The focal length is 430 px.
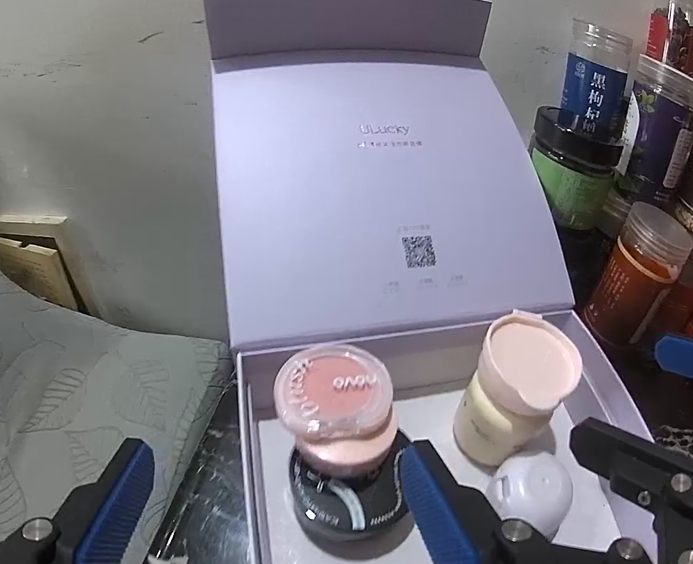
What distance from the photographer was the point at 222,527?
0.646 ft

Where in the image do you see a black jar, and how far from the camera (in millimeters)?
(339, 499), 182 millimeters

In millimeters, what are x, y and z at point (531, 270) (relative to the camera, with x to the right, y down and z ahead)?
(122, -10, 261)

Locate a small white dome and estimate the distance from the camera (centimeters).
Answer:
(530, 489), 18.6 centimeters

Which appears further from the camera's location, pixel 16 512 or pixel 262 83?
pixel 16 512

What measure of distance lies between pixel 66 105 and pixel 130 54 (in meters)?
0.143

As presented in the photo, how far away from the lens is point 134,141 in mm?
488

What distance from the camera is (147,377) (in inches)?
23.47

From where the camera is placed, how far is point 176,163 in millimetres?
500

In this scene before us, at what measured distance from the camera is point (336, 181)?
258 millimetres

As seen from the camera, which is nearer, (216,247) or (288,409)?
(288,409)

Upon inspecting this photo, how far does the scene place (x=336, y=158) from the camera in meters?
0.264

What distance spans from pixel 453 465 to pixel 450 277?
0.366 feet

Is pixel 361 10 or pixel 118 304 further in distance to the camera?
pixel 118 304

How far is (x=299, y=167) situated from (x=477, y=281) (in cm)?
12.9

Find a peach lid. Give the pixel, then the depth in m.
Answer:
(520, 398), 0.190 m

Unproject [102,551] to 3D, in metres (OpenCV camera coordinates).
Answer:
(-0.049, 0.055, 0.064)

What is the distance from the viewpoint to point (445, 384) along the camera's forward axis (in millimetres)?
277

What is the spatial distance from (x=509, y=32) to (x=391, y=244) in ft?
0.888

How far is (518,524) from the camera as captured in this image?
0.241 ft

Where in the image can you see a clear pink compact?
(332,395)
